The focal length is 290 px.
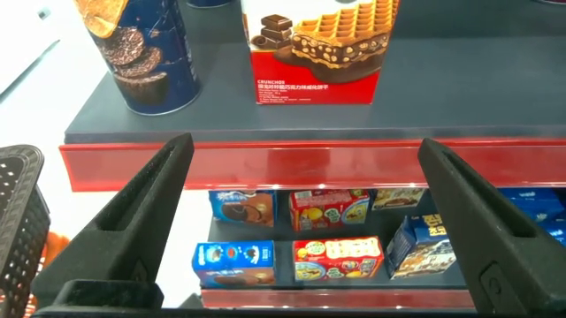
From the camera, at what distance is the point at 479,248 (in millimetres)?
85

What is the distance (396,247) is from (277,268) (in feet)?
0.726

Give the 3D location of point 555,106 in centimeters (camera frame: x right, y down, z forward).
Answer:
(21.5, -4.4, 22.4)

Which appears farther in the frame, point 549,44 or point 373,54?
point 549,44

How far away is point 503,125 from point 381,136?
9.0cm

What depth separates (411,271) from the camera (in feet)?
1.668

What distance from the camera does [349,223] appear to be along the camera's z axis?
1.973 feet

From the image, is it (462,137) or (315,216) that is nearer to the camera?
(462,137)

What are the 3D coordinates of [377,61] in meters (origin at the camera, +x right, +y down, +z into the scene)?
(0.067, -0.072, 0.205)

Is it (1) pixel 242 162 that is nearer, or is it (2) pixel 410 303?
(1) pixel 242 162

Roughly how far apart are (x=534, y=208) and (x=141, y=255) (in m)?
0.618

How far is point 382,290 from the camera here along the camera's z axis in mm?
511

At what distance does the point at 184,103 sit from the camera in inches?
9.18

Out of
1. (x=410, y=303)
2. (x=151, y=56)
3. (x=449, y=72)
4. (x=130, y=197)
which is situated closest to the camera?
(x=130, y=197)

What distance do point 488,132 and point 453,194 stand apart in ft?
0.488

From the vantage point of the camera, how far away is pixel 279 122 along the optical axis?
0.722ft

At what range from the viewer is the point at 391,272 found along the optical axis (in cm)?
52.2

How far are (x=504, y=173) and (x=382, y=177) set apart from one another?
9.2cm

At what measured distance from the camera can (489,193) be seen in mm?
92

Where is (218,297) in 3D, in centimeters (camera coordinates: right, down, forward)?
(-11.5, 24.4, 51.8)

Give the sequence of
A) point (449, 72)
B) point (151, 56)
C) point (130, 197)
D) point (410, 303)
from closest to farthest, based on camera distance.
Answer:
1. point (130, 197)
2. point (151, 56)
3. point (449, 72)
4. point (410, 303)

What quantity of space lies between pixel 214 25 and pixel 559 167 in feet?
1.109

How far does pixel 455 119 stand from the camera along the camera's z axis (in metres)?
0.216
